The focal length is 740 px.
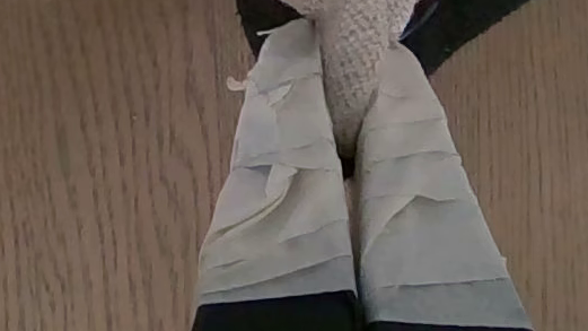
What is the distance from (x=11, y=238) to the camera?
28.1 centimetres

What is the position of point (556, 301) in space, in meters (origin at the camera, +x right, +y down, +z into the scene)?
(0.135, 0.069, 0.394)

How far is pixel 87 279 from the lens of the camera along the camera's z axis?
0.296 meters

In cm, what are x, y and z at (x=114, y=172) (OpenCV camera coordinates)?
(-7.2, 0.2, 29.2)

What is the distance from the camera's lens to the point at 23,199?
0.920ft

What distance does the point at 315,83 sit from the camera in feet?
0.379

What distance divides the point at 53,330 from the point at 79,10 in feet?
0.414

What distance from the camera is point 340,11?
0.120m

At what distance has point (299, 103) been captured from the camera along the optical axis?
0.112 m

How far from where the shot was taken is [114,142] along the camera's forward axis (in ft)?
0.951

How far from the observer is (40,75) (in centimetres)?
27.4

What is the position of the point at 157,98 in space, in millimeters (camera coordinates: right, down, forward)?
(-55, -27, 293)

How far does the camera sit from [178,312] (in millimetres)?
314
